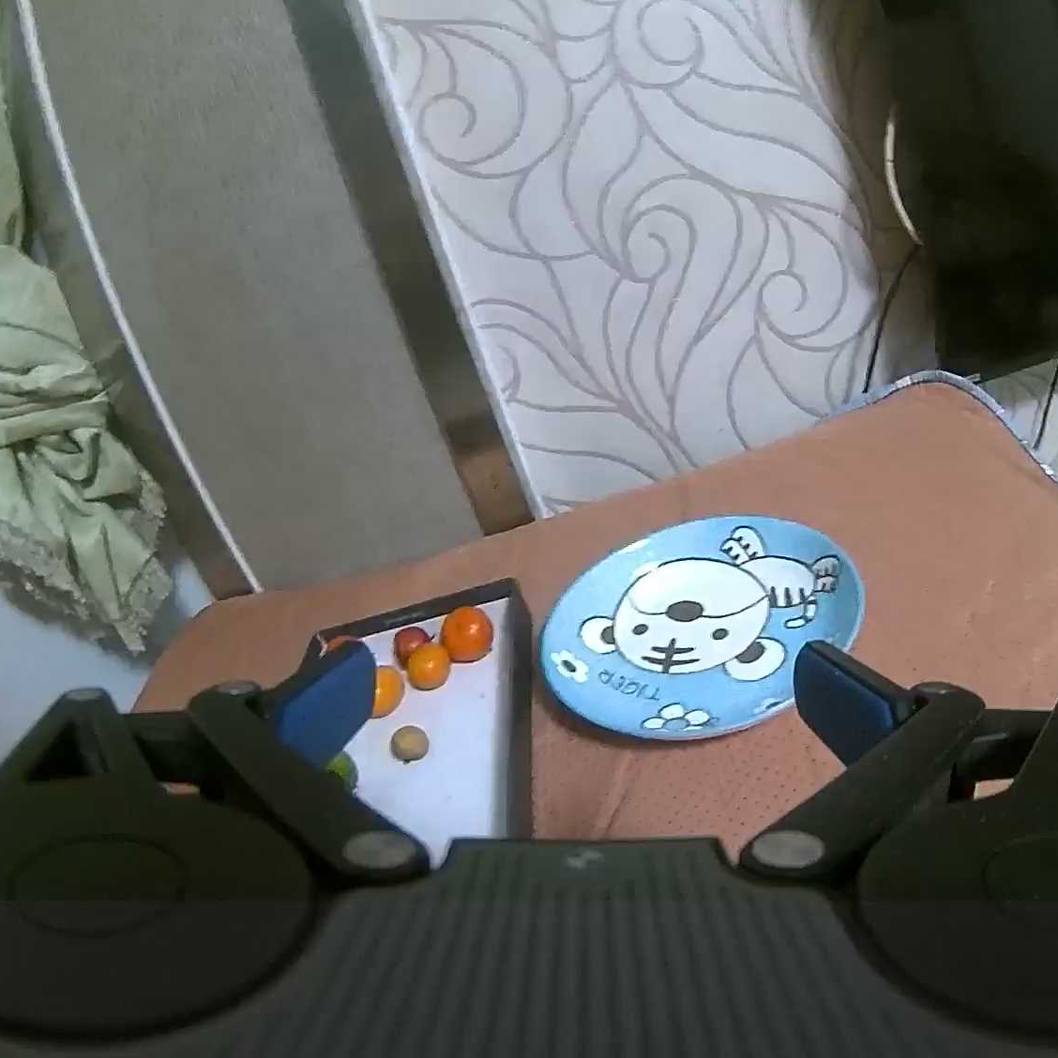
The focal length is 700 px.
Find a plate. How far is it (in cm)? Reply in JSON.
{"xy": [681, 637], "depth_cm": 45.2}
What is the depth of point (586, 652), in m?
0.46
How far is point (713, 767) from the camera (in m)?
0.35
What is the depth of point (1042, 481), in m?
0.48
